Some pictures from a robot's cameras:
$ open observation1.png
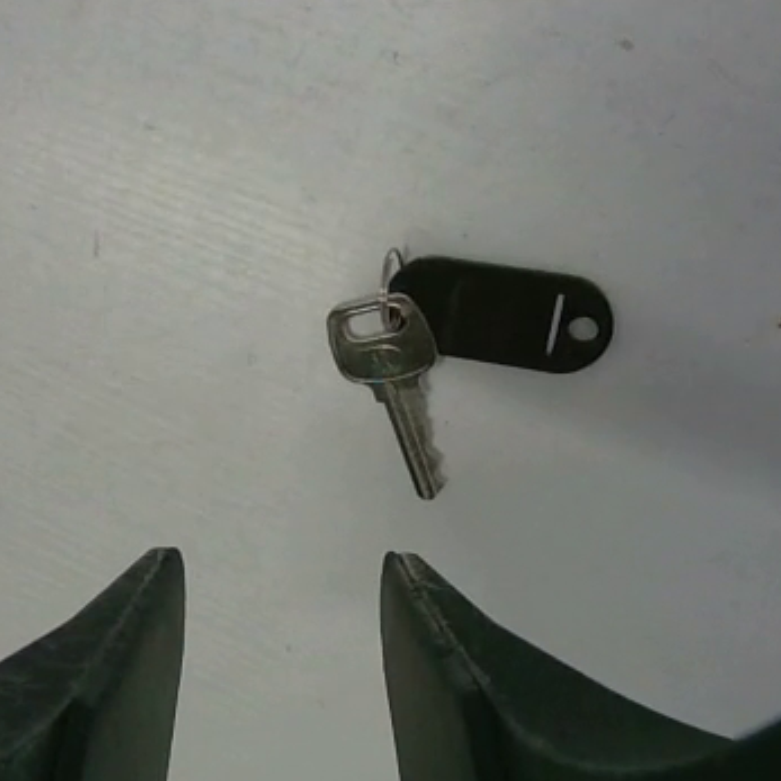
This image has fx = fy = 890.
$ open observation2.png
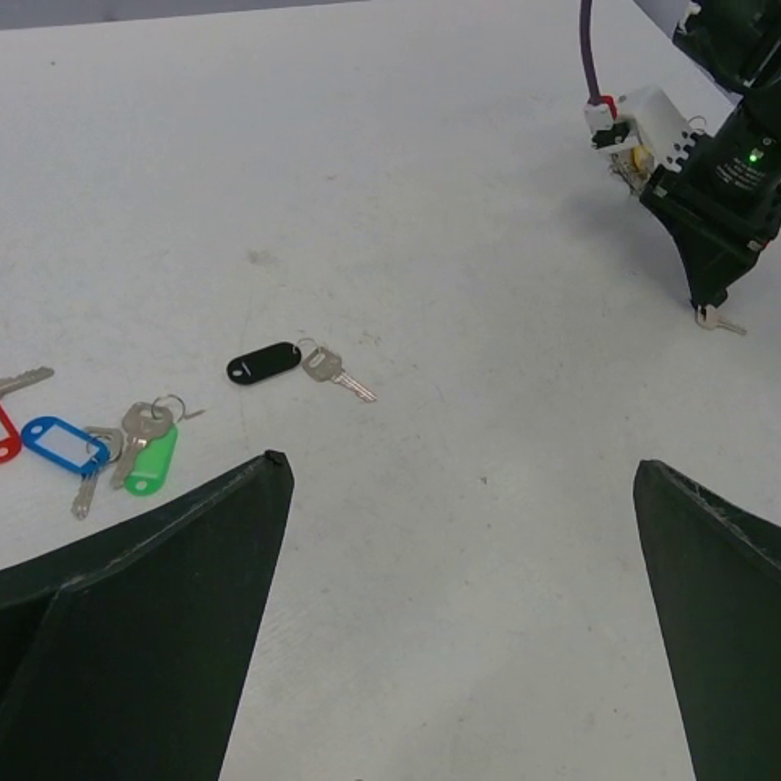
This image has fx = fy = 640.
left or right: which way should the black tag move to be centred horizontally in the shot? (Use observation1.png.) left
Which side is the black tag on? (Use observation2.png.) left
